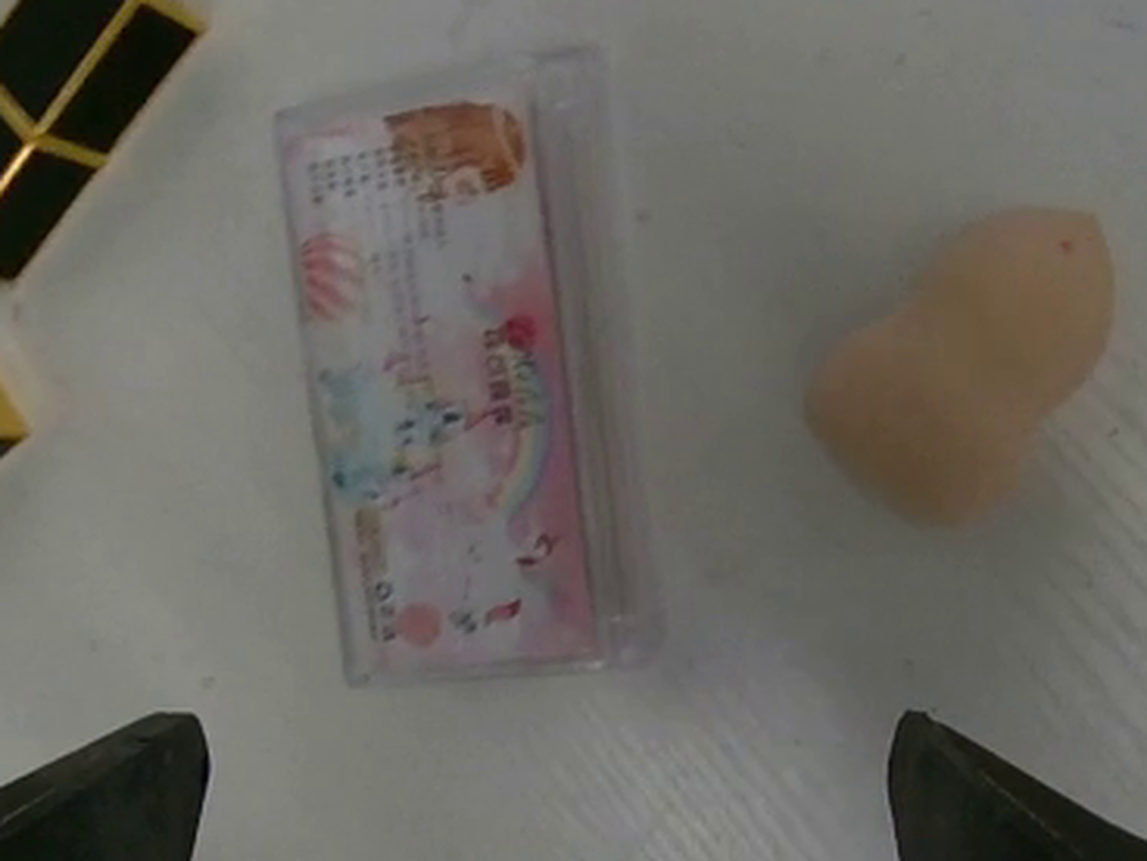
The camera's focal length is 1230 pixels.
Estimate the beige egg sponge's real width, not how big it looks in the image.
Close to 29 mm.
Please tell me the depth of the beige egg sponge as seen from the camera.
About 191 mm from the camera.
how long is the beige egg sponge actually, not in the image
Roughly 53 mm at its longest.
